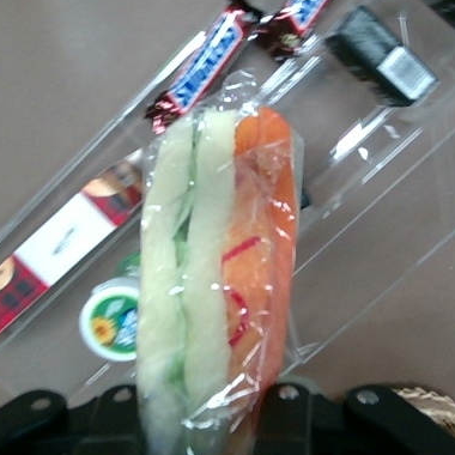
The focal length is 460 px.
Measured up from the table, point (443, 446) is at 38.2 centimetres.
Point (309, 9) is 4.6 centimetres above the table.
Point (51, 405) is 37.0 centimetres above the table.
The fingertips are 31.6 centimetres off the table.
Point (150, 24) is 0.0 centimetres above the table.
